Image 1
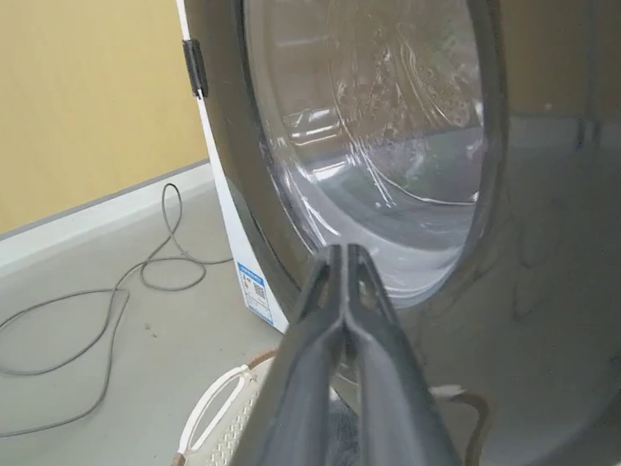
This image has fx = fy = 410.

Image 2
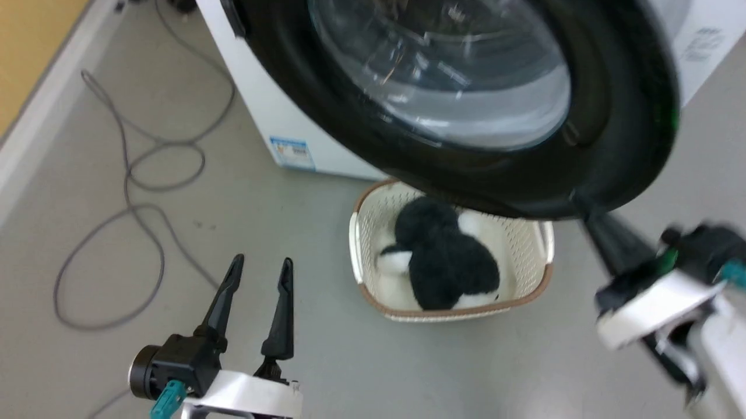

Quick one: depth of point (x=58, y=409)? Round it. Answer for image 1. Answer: approx. 0.66 m
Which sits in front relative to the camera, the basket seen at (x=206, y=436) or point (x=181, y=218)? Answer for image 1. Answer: the basket seen at (x=206, y=436)
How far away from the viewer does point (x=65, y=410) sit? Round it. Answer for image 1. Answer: approx. 0.65 m
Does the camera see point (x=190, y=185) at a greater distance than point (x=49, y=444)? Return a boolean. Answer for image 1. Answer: true
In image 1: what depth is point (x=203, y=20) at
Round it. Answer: approx. 0.40 m
